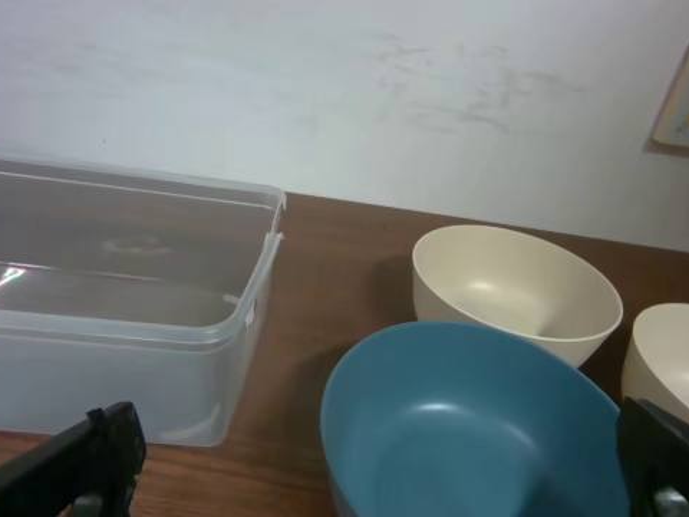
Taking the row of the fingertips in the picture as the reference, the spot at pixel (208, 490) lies below it.
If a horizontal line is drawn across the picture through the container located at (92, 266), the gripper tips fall below it.
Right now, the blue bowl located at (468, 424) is 23.1 centimetres from the gripper tips.
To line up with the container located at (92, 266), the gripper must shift left.
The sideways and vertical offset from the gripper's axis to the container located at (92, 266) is 24.2 centimetres left and 10.4 centimetres down.
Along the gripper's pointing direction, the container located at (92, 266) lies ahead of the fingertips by 29.1 centimetres.
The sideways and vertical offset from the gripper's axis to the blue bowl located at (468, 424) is 6.5 centimetres right and 15.4 centimetres down.
